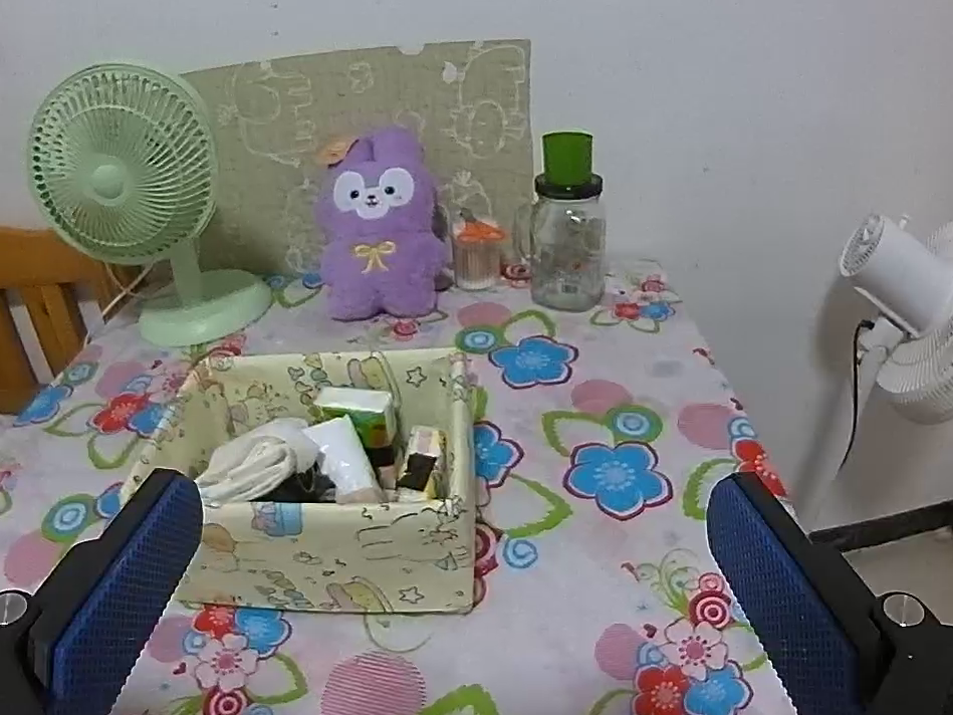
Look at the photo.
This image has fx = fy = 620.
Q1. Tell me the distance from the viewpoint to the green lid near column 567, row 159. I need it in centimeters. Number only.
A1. 61.1

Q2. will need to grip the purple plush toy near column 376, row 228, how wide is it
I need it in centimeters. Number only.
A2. 12.8

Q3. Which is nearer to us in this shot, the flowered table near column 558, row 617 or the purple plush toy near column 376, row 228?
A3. flowered table

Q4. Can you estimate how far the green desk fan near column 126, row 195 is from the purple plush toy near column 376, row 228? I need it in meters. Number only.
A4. 0.270

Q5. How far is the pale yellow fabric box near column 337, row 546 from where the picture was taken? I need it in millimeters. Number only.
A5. 304

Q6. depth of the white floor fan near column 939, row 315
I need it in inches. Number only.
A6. 23.4

